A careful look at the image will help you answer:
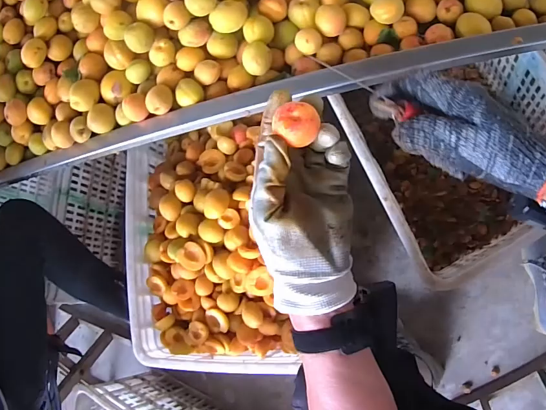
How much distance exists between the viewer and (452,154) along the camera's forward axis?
0.803 feet

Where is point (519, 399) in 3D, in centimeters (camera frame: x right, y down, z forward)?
(47.9, 42.3, 63.0)

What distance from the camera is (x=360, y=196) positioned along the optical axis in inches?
32.82

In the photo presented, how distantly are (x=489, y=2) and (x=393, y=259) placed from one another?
1.799ft

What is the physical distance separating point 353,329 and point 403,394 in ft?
0.354

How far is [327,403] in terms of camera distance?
0.308 m

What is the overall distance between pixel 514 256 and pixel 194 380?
74.9cm

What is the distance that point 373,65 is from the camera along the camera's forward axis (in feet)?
1.281

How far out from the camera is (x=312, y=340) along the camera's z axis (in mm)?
318

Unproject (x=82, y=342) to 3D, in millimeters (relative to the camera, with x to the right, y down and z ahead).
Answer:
(-535, 393, 971)

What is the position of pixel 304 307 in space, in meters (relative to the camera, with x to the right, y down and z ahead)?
(0.023, 0.081, 0.305)

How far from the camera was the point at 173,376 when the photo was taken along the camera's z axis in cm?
86.2

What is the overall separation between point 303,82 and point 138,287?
1.562ft

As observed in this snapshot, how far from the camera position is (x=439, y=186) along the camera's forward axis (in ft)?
2.397

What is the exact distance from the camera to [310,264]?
0.302 m

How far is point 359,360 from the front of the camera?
314 millimetres
